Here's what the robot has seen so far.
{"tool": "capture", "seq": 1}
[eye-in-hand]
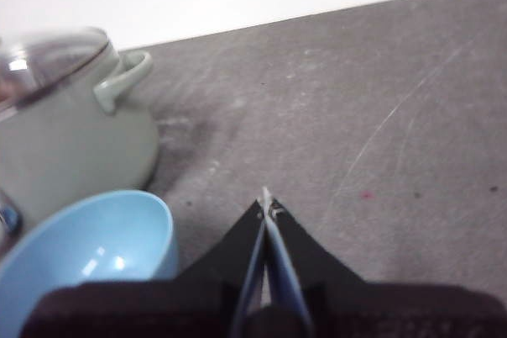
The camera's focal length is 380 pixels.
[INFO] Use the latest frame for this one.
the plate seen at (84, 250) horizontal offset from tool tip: 139 millimetres left
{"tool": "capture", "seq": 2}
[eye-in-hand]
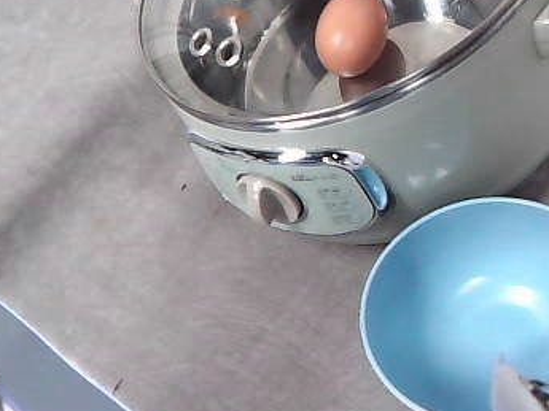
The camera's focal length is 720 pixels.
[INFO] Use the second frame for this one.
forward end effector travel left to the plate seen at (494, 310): 236 millimetres
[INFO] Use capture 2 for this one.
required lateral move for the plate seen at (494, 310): right
